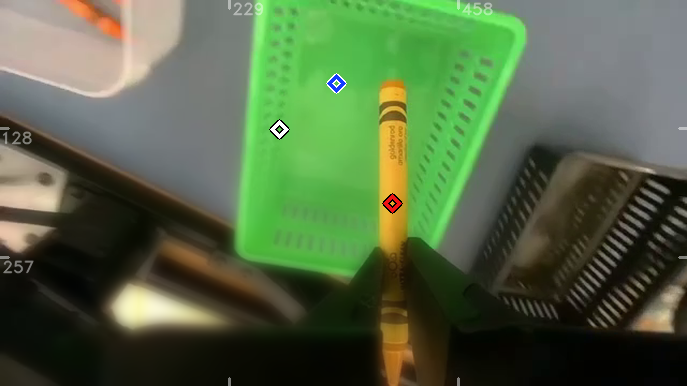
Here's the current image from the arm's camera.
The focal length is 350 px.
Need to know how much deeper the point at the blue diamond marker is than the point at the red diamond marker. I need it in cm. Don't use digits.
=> Eleven centimetres
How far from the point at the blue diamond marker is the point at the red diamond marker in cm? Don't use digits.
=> Thirteen centimetres
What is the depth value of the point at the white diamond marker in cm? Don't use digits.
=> Twenty-one centimetres
